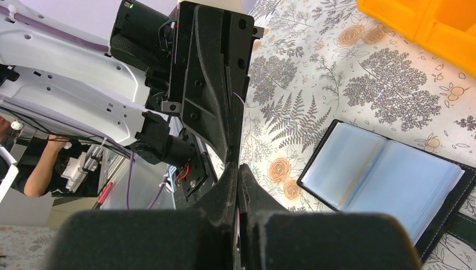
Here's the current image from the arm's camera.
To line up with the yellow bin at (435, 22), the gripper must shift right.
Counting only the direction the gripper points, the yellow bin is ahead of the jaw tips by 0.156 metres.
